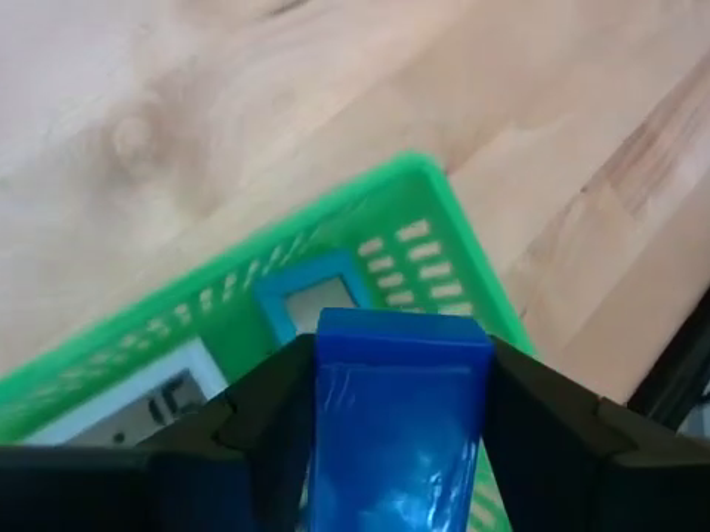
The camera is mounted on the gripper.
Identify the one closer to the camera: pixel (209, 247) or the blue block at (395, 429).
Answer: The blue block at (395, 429).
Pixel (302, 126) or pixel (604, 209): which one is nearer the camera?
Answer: Pixel (302, 126).
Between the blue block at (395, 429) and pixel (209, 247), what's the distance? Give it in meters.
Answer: About 0.104 meters.
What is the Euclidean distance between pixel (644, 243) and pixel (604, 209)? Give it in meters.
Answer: About 0.034 meters.
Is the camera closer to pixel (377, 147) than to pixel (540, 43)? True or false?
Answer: True.
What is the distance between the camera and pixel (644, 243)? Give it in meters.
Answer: About 0.259 meters.
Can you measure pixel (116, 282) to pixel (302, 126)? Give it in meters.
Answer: About 0.089 meters.
